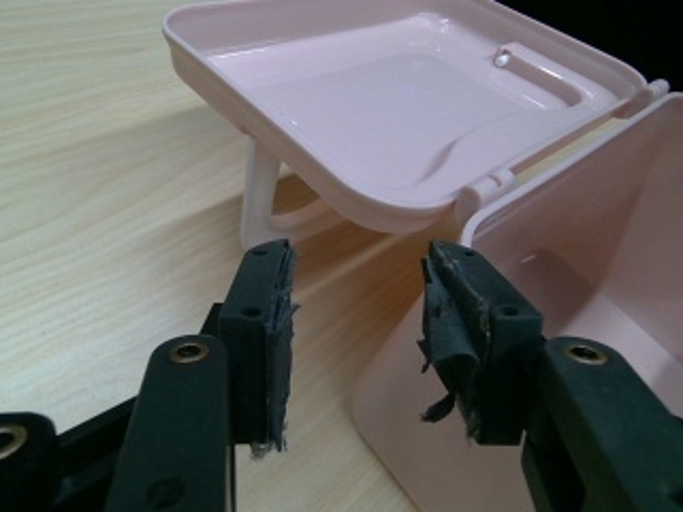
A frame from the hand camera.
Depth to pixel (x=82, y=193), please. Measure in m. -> 0.256 metres, roughly.
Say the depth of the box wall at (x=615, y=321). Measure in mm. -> 310 millimetres.
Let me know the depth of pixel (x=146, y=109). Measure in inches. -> Depth: 12.2 inches.
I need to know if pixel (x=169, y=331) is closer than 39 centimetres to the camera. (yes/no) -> Yes
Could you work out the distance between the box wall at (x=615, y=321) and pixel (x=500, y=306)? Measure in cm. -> Roughly 27.9 centimetres.
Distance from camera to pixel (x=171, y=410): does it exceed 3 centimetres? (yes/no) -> Yes
